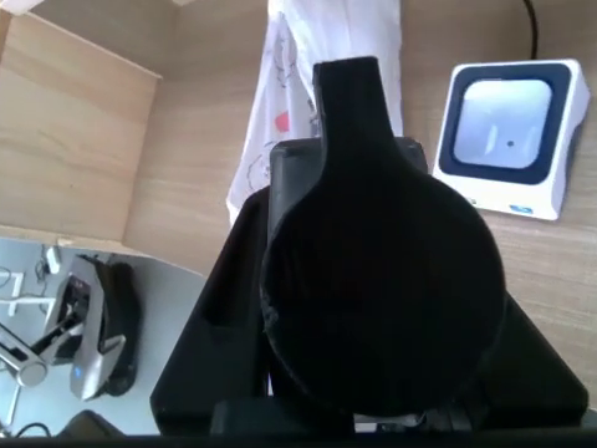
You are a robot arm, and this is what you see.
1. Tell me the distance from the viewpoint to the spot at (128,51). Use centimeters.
69 centimeters
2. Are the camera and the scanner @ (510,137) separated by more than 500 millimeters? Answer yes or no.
no
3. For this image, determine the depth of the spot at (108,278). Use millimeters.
1810 millimeters
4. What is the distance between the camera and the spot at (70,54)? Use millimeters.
645 millimeters
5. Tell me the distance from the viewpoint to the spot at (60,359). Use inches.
71 inches
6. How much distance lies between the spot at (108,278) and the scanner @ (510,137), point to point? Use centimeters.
183 centimeters
